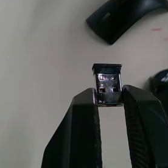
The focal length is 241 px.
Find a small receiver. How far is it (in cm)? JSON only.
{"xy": [108, 84], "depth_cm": 10.1}
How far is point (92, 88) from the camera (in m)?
0.101
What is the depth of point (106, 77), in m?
0.102
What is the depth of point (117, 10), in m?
0.283
